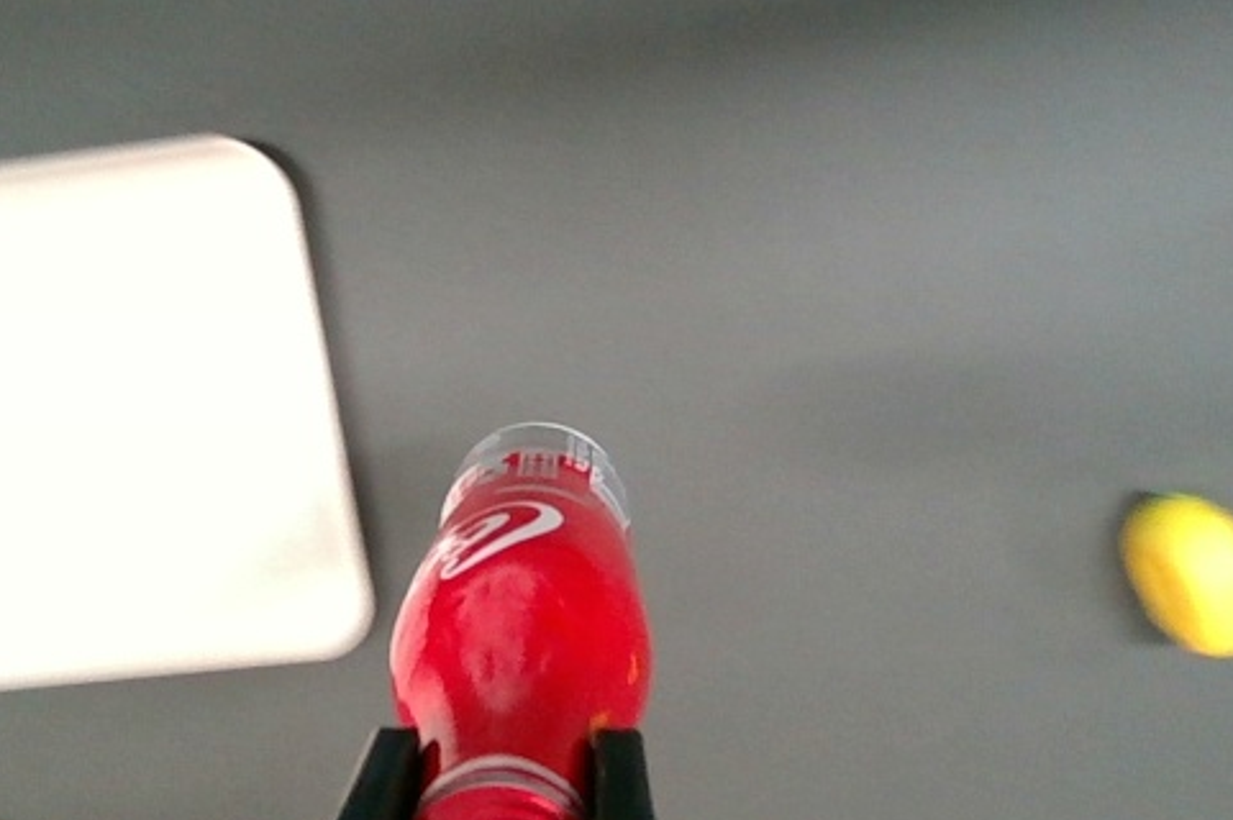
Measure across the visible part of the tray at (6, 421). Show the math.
Real size ≈ 27.1 cm
Edge pixels: (3, 166), (52, 684)
Apparent size = √((52 − 3)² + (684 − 166)²) = 520 px
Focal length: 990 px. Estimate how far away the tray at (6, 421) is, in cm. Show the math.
Distance = focal length × real size ÷ apparent size = 990 × 27.1 ÷ 520 = 51.6 cm
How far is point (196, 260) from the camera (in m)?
0.473
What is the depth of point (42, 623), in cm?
52.4
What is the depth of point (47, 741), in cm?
54.5
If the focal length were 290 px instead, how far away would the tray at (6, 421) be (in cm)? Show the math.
Distance = focal length × real size ÷ apparent size = 290 × 27.1 ÷ 520 = 15.1 cm
